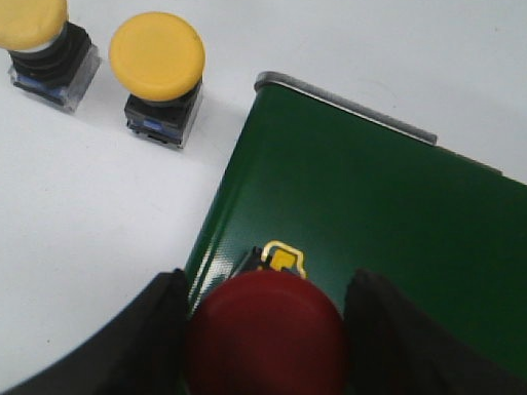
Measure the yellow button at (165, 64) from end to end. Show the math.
Physical span: about 3.8 cm
Edges: (124, 23), (190, 89)
Span in pixels = sqrt((190 - 124)^2 + (89 - 23)^2) = 93 px
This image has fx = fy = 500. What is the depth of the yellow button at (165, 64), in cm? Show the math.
Depth = focal length * physical span / span in pixels = 500 * 3.8 / 93 = 20.4 cm
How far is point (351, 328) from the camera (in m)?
0.122
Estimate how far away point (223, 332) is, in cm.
11.2
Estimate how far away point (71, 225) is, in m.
0.262
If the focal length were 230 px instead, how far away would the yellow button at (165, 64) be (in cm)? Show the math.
Depth = focal length * physical span / span in pixels = 230 * 3.8 / 93 = 9.4 cm
